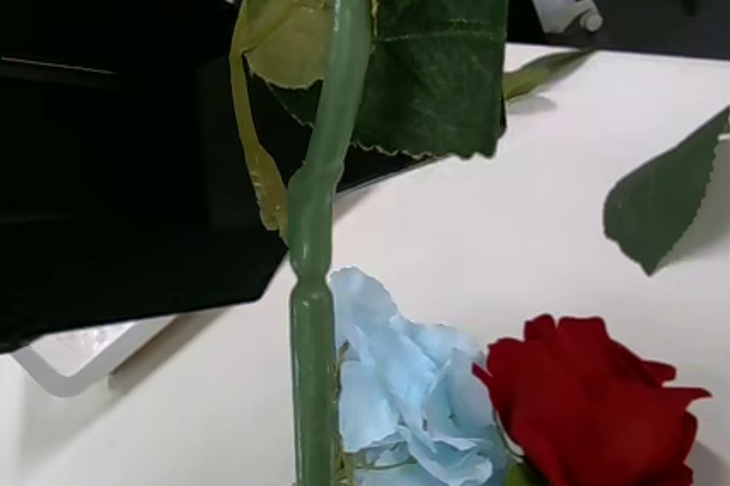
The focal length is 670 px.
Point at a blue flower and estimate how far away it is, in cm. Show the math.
Pixel: (413, 423)
Opposite edges: (347, 452), (496, 425)
Span in the image = √((496 - 347)² + (452 - 425)²) = 151 px
Physical span ≈ 6.4 cm
Depth = focal length × physical span / span in the image = 670 × 6.4 / 151 = 28.4 cm
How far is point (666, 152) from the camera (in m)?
0.39
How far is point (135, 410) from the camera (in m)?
0.55
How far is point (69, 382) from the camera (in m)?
0.56
